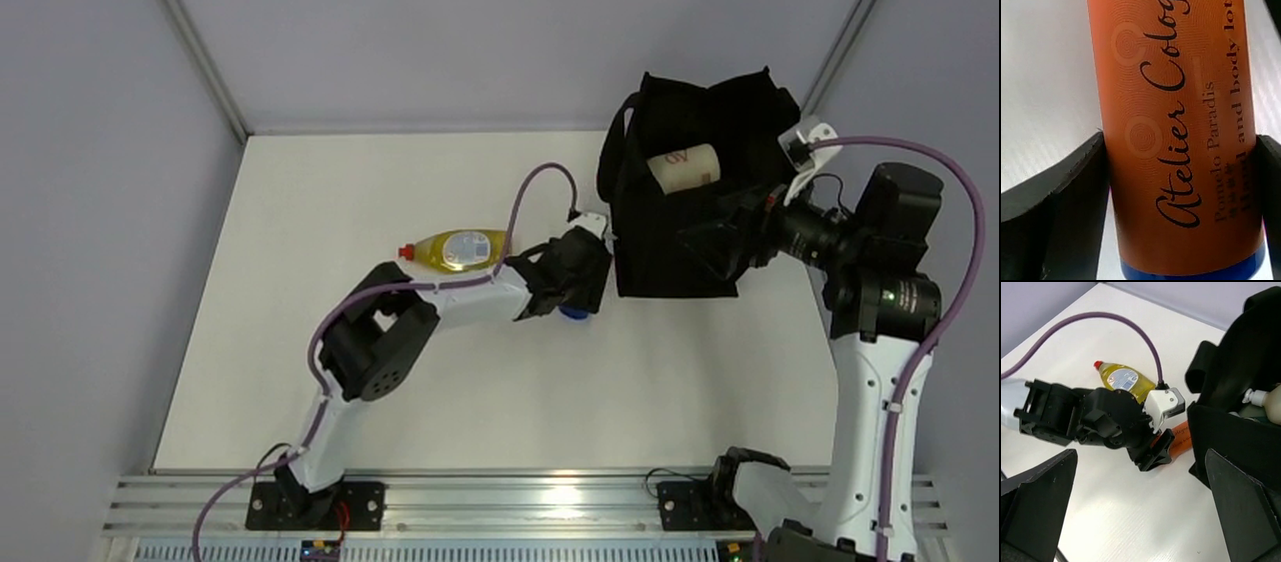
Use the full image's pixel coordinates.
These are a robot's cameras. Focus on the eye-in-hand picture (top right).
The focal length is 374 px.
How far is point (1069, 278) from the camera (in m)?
0.094
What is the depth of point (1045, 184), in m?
0.093
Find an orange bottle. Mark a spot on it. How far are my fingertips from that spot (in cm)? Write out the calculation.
Where the fingertips would meet: at (1186, 146), depth ≈ 14.9 cm
Orange bottle: at (1170, 74), depth ≈ 10.9 cm
Ahead = object depth - fingertip depth = 10.9 - 14.9 = -4.0 cm
Right of the fingertips ≈ -0.4 cm
Down from the fingertips ≈ -2.6 cm
Distance = √(ahead² + right² + down²) = √((-4.0)² + (-0.4)² + (-2.6)²) = 4.8 cm
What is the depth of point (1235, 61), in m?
0.117
